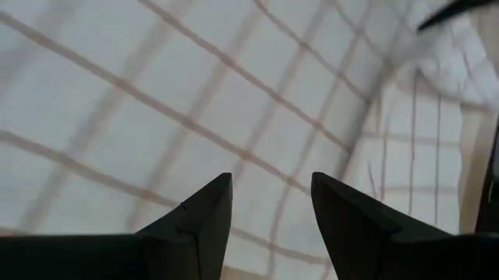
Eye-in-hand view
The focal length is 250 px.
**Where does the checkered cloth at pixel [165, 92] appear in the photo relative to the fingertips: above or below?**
Above.

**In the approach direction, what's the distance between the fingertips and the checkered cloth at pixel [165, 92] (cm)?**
Roughly 10.1cm.

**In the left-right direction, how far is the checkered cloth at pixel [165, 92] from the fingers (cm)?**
Left by 7.8cm.

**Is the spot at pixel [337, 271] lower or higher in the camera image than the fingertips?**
Lower.

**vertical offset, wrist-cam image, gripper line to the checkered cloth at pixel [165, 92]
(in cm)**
Up by 2.5cm.

